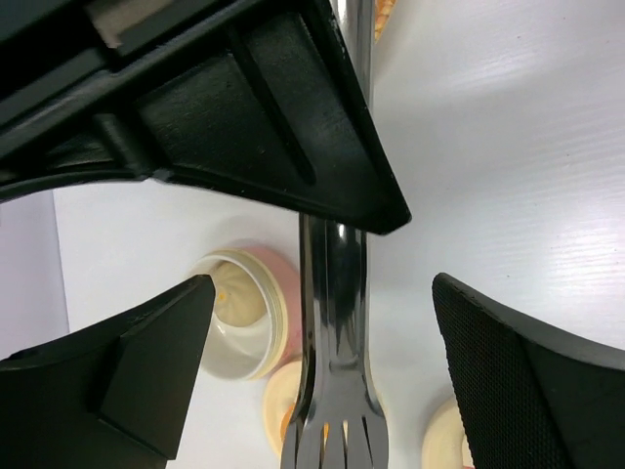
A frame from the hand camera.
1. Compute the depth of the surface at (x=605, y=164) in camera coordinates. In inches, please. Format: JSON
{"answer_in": 9.3}
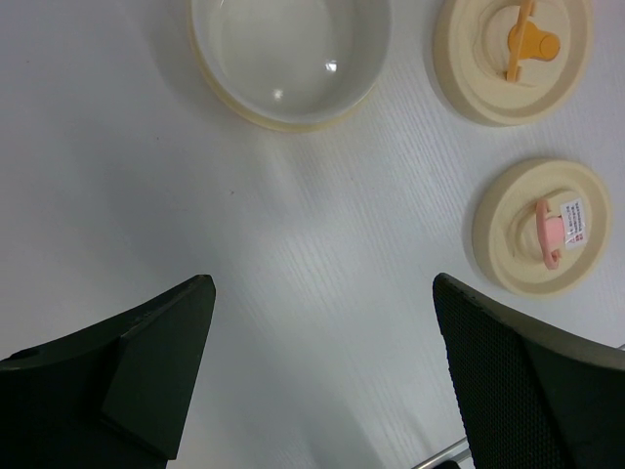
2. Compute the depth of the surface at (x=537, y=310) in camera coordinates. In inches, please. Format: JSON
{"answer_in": 13.4}
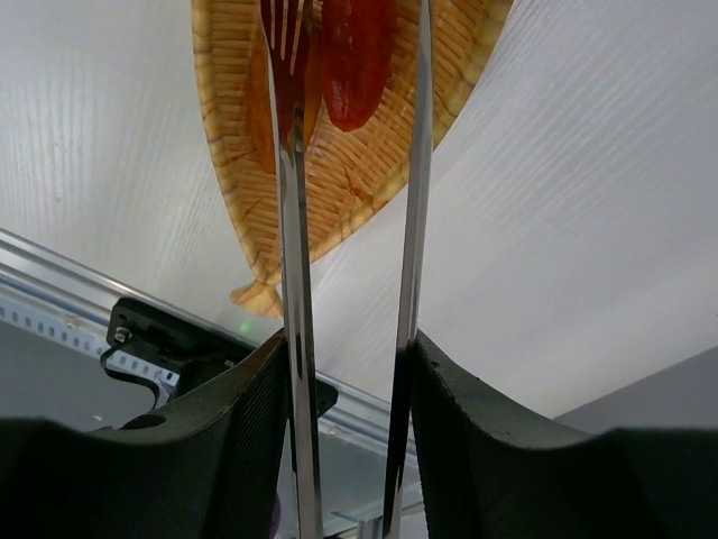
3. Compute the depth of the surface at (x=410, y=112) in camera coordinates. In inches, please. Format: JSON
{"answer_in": 7.2}
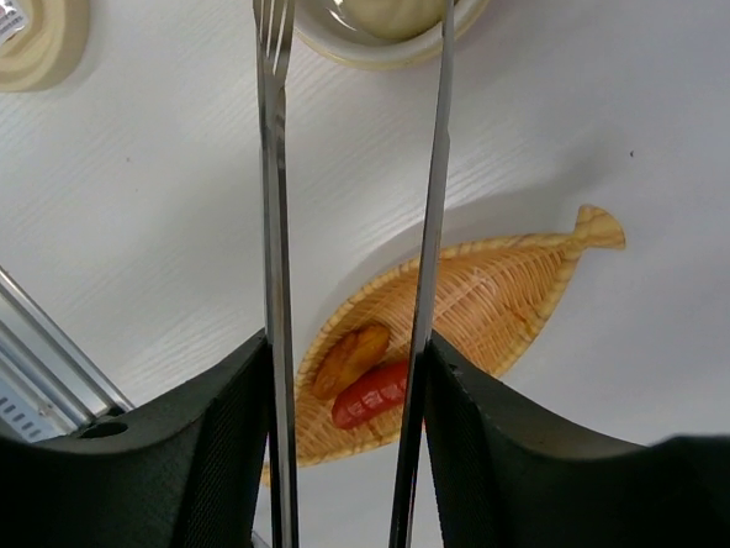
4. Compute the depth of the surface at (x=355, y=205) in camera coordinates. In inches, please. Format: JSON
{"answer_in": 12.3}
